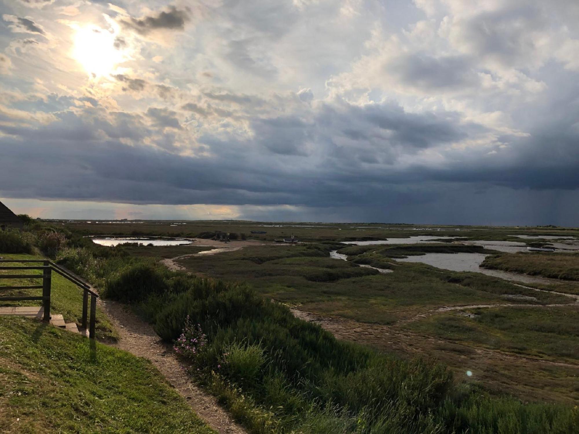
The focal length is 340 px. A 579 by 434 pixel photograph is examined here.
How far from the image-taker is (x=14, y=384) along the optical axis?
584cm

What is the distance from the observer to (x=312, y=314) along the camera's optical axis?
2138cm

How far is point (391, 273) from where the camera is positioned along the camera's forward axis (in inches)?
1499

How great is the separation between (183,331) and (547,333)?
65.8 feet

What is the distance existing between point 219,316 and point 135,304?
6659 mm

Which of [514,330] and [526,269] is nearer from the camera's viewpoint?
[514,330]

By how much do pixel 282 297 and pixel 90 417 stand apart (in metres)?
19.9

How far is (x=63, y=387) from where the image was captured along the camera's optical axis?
651 centimetres

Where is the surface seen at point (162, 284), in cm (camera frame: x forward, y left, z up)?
(1905, 721, -386)

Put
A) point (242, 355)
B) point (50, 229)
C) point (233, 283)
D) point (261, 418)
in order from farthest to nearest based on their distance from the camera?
1. point (50, 229)
2. point (233, 283)
3. point (242, 355)
4. point (261, 418)

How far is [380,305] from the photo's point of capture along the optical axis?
81.6ft

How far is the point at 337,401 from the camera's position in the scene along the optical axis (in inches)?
337

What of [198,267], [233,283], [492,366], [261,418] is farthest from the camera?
[198,267]

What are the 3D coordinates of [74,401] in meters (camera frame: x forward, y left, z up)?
(6.11, 3.91, -3.36)

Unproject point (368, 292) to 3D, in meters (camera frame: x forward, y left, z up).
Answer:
(29.12, -6.88, -6.60)

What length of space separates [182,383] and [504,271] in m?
47.6

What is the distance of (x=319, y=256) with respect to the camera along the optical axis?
5391 cm

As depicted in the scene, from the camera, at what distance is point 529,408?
29.0ft

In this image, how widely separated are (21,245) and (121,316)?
54.1 feet

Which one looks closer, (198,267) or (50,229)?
(198,267)

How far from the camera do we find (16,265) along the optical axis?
18.4 meters

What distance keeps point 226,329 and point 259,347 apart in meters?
2.17

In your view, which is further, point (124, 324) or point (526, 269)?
point (526, 269)
